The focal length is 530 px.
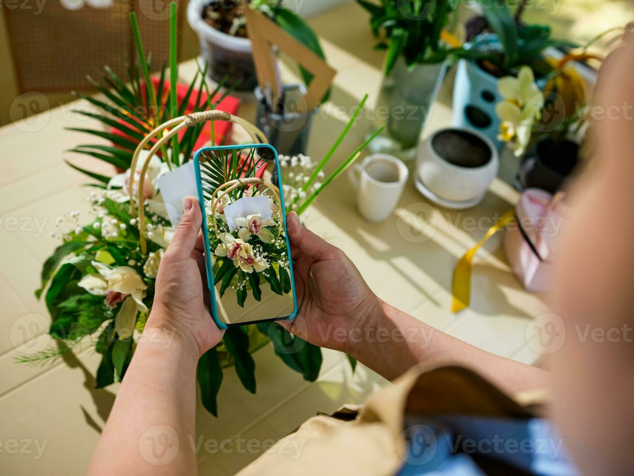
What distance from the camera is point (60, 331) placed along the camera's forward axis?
0.69 metres

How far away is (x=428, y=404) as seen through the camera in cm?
39

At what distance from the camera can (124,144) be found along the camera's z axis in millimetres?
777

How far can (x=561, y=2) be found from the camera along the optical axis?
142 cm

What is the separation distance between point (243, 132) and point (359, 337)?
509 millimetres

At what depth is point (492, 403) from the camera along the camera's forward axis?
0.39 metres

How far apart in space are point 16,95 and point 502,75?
1227mm

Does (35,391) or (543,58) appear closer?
(35,391)

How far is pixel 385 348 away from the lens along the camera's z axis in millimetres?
648

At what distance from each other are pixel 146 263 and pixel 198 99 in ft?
0.83

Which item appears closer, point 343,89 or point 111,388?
point 111,388

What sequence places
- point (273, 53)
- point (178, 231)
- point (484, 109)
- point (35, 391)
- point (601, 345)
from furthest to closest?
point (484, 109)
point (273, 53)
point (35, 391)
point (178, 231)
point (601, 345)

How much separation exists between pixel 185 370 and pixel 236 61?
707 mm

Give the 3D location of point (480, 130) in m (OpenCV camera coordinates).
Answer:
(0.33, -0.22, 1.08)

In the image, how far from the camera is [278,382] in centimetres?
75

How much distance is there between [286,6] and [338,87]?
23 centimetres

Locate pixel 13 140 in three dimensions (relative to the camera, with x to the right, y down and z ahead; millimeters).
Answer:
(-558, -179, 987)

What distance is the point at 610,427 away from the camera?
0.96ft

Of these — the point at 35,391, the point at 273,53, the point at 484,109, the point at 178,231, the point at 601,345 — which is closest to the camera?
the point at 601,345

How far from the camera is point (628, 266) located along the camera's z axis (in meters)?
0.25

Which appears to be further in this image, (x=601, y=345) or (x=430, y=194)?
(x=430, y=194)

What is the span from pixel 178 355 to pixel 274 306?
4.9 inches

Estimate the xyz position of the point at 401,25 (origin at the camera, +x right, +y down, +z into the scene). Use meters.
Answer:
(0.15, -0.39, 0.98)
